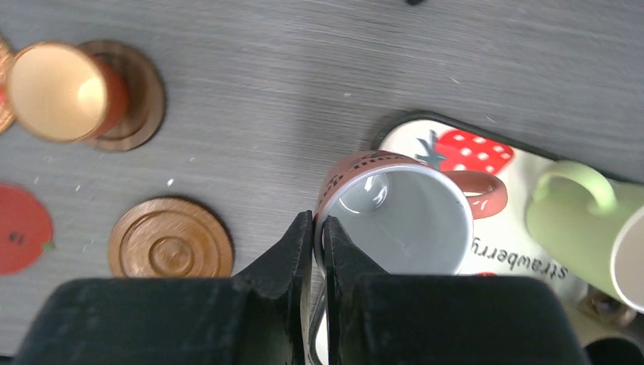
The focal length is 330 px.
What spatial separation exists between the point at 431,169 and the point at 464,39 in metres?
0.208

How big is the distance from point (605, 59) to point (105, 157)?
451 mm

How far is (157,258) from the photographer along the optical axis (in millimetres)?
294

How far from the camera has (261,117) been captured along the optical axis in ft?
0.932

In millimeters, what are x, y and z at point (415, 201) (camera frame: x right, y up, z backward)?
(48, -10, -172)

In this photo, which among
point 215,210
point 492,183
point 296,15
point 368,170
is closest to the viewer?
point 368,170

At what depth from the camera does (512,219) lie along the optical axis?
310 mm

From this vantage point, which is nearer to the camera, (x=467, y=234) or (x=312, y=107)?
(x=467, y=234)

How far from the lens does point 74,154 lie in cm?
28.1

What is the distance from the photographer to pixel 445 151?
29.3cm

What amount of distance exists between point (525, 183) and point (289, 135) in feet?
0.732

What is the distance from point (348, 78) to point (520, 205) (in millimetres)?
200

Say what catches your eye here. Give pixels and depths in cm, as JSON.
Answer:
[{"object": "ringed wooden coaster", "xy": [171, 246], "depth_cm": 29.2}, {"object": "green mug", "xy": [585, 229], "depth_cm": 23.2}, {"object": "desk", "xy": [304, 91], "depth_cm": 28.2}, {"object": "pink mug", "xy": [402, 220], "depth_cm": 17.9}, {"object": "strawberry tray", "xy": [523, 173], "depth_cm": 30.1}, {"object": "orange cup", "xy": [57, 91], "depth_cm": 21.4}]

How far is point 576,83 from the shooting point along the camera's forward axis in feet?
0.964

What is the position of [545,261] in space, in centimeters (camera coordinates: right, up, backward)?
(21.9, -7.7, -32.1)

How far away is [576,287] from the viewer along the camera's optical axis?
1.079 ft

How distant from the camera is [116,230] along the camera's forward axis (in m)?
0.284

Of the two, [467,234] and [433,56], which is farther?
[433,56]
